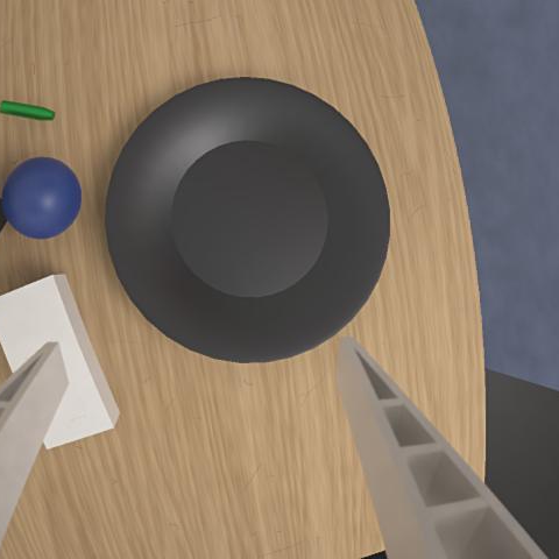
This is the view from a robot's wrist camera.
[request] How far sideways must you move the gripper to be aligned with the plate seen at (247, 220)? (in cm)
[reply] Compared with the fingertips, the plate seen at (247, 220) sits off to the side by 1.7 centimetres to the right.
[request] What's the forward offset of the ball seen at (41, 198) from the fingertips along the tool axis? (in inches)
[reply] Only counting the approach direction, the ball seen at (41, 198) is forward of the fingertip plane by 4.0 inches.
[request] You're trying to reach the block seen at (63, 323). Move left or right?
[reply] The side of the gripper that the block seen at (63, 323) is on is the left.
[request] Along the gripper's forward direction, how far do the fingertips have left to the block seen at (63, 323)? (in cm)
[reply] The approach depth from the fingertips to the block seen at (63, 323) is about 9.6 centimetres.
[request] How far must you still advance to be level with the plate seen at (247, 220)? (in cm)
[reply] The axial distance from the jaws to the plate seen at (247, 220) is 14.6 centimetres.
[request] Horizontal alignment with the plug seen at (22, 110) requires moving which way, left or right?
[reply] In the photo, the plug seen at (22, 110) is found to the left of the gripper.
